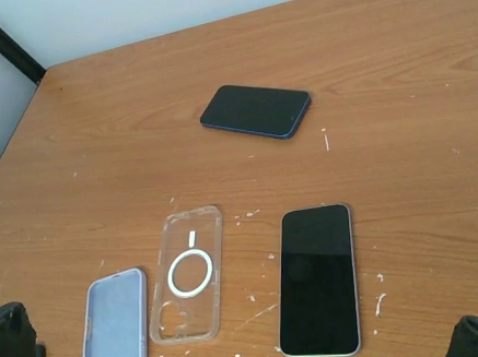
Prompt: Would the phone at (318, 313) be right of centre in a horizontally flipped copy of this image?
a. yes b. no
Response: b.

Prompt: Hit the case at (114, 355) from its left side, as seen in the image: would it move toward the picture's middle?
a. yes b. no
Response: a.

